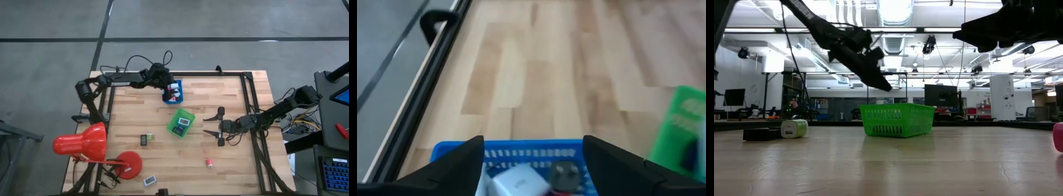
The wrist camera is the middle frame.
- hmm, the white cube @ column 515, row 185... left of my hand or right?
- Left.
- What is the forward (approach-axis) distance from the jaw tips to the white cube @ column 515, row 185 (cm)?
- 3.9 cm.
